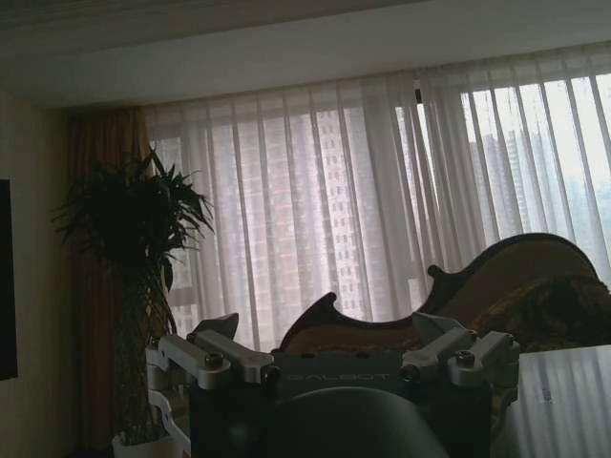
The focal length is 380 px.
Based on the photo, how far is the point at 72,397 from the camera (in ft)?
7.845

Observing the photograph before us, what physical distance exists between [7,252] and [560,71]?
3.553 metres

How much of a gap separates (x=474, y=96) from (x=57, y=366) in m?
3.300

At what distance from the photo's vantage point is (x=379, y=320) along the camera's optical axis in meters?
2.504

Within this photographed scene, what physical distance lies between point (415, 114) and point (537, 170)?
92.7 centimetres

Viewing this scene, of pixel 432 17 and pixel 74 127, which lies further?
pixel 74 127

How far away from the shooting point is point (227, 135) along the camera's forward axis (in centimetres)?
269.5

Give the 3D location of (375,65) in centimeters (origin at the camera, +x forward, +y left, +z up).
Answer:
(242.8, -44.7, 109.1)

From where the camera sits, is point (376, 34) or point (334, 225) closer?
point (376, 34)

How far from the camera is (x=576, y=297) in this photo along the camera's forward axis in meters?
1.617

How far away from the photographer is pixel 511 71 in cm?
266.6

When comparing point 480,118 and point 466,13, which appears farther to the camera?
point 480,118

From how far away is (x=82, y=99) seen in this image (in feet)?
7.803

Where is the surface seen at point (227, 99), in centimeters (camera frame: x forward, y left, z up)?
(271.8, 57.3, 96.9)

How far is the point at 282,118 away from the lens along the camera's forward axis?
268.6 centimetres

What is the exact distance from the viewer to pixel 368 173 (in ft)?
8.612

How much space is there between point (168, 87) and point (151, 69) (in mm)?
242

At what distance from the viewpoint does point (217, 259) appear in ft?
8.576

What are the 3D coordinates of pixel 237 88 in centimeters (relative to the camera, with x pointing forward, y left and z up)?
(252.1, 46.7, 97.6)

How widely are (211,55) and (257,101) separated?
66.6 cm

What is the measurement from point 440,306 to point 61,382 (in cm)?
231.4
